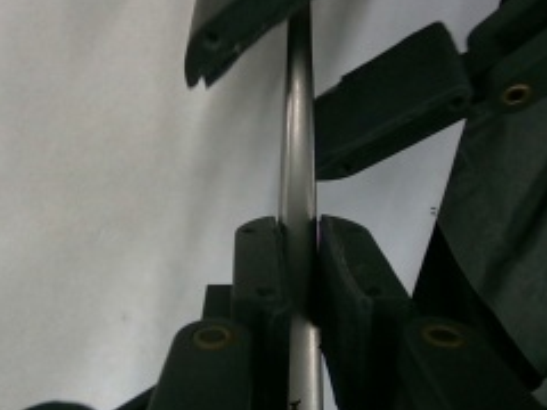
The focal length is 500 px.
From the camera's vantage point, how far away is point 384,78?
11.4 centimetres

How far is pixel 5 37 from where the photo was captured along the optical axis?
0.132 m

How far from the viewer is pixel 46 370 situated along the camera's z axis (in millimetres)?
133

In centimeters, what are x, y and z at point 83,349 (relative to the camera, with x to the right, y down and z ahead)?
(-5.4, 4.1, 13.6)

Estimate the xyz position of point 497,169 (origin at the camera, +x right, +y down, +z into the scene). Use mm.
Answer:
(105, -16, 235)

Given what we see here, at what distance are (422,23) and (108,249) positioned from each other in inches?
4.94

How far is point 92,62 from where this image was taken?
13.8 centimetres

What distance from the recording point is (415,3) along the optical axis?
169 mm

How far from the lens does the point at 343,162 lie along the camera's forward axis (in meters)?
0.116

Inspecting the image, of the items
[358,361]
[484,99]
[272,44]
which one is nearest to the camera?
[358,361]

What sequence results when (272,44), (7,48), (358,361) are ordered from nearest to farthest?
(358,361) → (7,48) → (272,44)

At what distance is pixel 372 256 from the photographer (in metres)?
0.079

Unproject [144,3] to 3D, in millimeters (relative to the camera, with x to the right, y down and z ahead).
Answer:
(-37, -58, 143)

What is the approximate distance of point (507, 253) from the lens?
0.770 ft

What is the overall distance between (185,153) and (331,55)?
0.185 ft

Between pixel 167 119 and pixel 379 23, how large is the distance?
77 millimetres

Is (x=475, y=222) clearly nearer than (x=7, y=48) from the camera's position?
No

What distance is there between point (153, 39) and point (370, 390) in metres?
0.115

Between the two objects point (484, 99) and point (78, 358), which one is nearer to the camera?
point (484, 99)

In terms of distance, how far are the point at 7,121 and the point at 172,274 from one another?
0.061 meters

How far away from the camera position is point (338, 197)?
0.159 metres

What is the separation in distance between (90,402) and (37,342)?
0.022 m

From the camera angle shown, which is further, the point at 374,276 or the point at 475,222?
the point at 475,222
